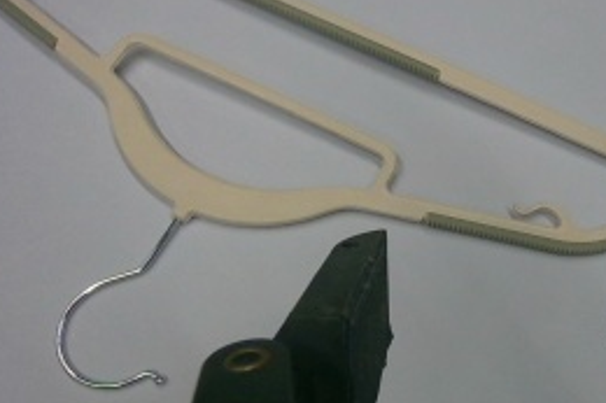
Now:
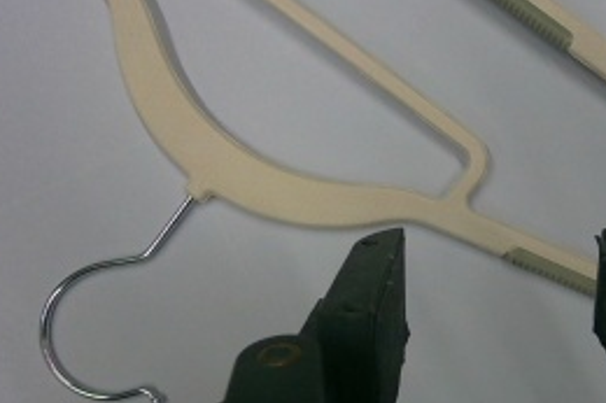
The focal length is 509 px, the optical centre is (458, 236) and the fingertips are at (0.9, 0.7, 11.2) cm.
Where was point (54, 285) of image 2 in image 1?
[67, 304]
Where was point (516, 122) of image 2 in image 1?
[412, 131]
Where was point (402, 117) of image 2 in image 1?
[329, 141]
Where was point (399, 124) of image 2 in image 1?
[328, 146]
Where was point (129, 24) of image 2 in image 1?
[122, 112]
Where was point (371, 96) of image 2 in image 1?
[305, 131]
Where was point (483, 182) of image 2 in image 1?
[397, 174]
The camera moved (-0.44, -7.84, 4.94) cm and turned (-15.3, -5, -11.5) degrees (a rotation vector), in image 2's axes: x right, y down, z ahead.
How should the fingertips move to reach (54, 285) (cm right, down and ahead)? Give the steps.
In image 1: (67, 304)
Lens distortion: small
Corrected for the turn = (67, 304) rotated by (15.3, 5, 11.5) degrees = (134, 96)
Disparity in y = 96 − 285 = -189 px
Pixels from centre = 96 − 236 = -140 px
Depth = (focal length × move down − pixels from centre × move ahead) / disparity = (509 × (-7.84) − (-140) × 4.94) / (-189) = (-3990.56 − (-691.6)) / (-189) = -3298.96 / (-189) = 17.5 cm
Right of the camera ≈ -14.1 cm
Down from the camera ≈ 1.7 cm
From the fingertips = (right, down, depth) − fingertips = (-14.1, 1.7, 17.5) − (0.9, 0.7, 11.2) = (-15.0, 1.0, 6.3) cm
Is that point where the fingertips would close? no
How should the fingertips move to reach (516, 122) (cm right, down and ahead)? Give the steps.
In image 1: (412, 131)
Lens distortion: small
Corrected for the turn = (412, 131) rotated by (15.3, 5, 11.5) degrees = (493, -25)
Disparity in y = -25 − 122 = -147 px
Pixels from centre = -25 − 236 = -261 px
Depth = (focal length × move down − pixels from centre × move ahead) / disparity = (509 × (-7.84) − (-261) × 4.94) / (-147) = (-3990.56 − (-1289.34)) / (-147) = -2701.22 / (-147) = 18.4 cm
Right of the camera = (x − centre x) × depth / focal length = (516 − 458) × 18.4 / 509 = 2.1 cm
Down from the camera = (y − centre y) × depth / focal length = (122 − 236) × 18.4 / 509 = -4.1 cm
From the fingertips = (right, down, depth) − fingertips = (2.1, -4.1, 18.4) − (0.9, 0.7, 11.2) = (1.2, -4.8, 7.2) cm
Is that point where the fingertips would close? no
